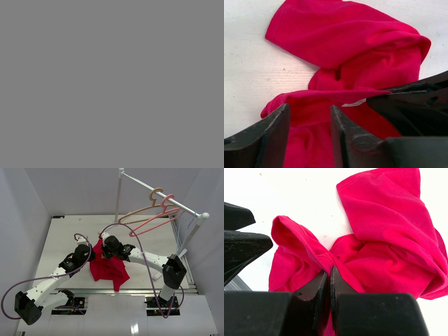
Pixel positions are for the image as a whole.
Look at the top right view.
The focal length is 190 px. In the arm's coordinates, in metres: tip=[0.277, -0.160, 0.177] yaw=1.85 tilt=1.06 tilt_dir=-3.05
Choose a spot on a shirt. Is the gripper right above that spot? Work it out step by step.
Shirt: pixel (349, 33)
Spot straight below the gripper: (282, 112)
Offset right in the image: about 0.078 m
Offset up in the image: about 0.108 m
Image right, in the arm's axes = (cos(yaw), sin(yaw)) = (cos(1.85), sin(1.85)) = (-0.276, 0.961)
Image up, in the arm's axes = (-sin(yaw), cos(yaw)) = (-0.961, -0.276)
Move = offset right * image right + offset up * image up = 0.078 * (-0.276, 0.961) + 0.108 * (-0.961, -0.276) = (-0.125, 0.045) m
New position = tip + move = (0.277, -0.160) + (-0.125, 0.045) = (0.152, -0.115) m
Distance to move = sqrt((-0.125)^2 + 0.045^2) = 0.133 m
Lined up (within 0.02 m)? 0.133 >= 0.02, so no
